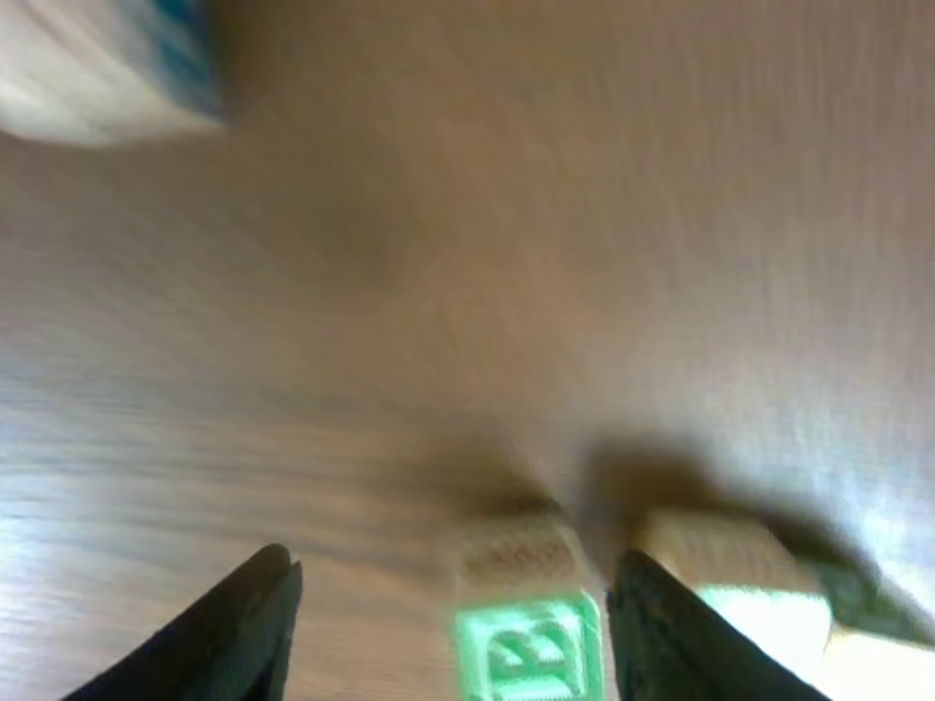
Question: Robot self-check: advance 4 centimeters in gripper direction; still short of the green-printed block near (526, 641)?
Answer: No

Question: how far is the green-printed block near (526, 641) off the gripper line vertically in the hand cam
Give it in cm. No need to be exact.
Answer: 4 down

Question: Relative to my gripper, is the green-printed block near (526, 641) on the left or the right?
Answer: right

